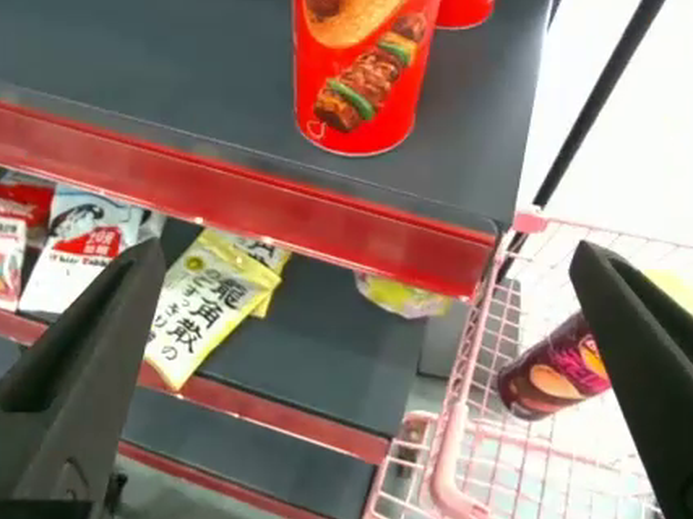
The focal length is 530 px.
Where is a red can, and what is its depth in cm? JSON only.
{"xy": [364, 23], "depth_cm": 21.0}
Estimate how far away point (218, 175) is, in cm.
27.4
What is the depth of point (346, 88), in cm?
23.8
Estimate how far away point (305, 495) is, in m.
0.945
